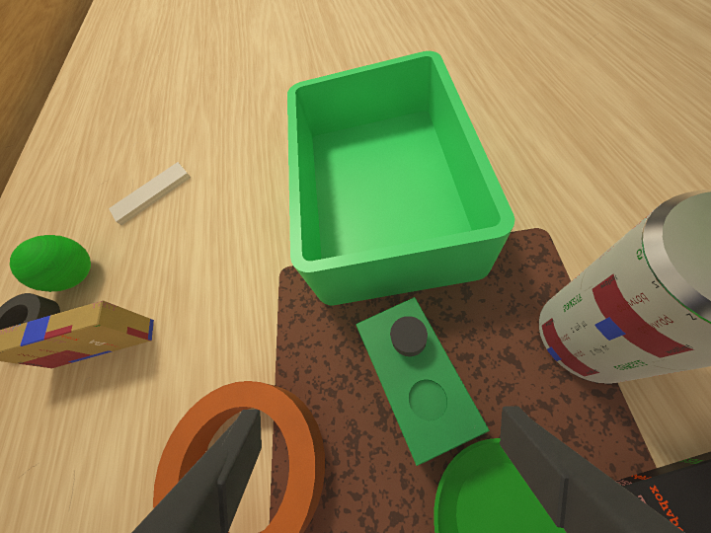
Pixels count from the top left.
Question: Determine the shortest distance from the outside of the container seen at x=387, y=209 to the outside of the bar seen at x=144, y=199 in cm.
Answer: Around 14.8cm

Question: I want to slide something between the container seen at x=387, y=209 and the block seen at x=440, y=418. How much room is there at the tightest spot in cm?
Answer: Around 1.8cm

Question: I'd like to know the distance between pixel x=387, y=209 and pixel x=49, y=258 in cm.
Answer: Around 31.7cm

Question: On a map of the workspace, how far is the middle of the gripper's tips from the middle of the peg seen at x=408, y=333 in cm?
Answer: Around 5.1cm

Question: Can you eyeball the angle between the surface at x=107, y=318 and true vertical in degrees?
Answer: Around 0 degrees

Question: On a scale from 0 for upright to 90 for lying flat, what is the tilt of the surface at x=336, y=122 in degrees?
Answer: Around 0 degrees

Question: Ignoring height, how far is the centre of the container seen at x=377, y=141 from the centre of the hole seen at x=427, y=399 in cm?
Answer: Around 19.3cm

